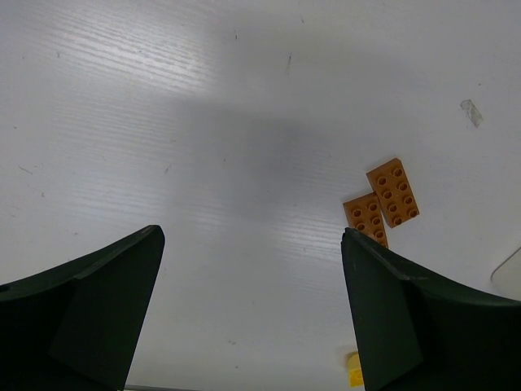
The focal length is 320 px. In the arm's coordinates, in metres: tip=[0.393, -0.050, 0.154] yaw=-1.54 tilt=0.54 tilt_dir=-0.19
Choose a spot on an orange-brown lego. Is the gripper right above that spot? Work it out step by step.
Orange-brown lego: pixel (389, 183)
Going straight down, the gripper lands at: (233, 162)
Gap right in the image ≈ 0.142 m
Gap up in the image ≈ -0.021 m
Image right, in the arm's axes = (cos(yaw), sin(yaw)) = (cos(-1.54), sin(-1.54)) = (0.031, -1.000)
Image up, in the arm's axes = (-sin(yaw), cos(yaw)) = (1.000, 0.031)
Move = gap right × image right + gap up × image up = 0.142 × (0.031, -1.000) + (-0.021) × (1.000, 0.031) = (-0.017, -0.143) m
Goal = tip + move = (0.393, -0.050) + (-0.017, -0.143) = (0.376, -0.193) m
Distance to move = √((-0.017)² + (-0.143)²) = 0.144 m
Lined up (within 0.02 m)? 0.144 ≥ 0.02, so no
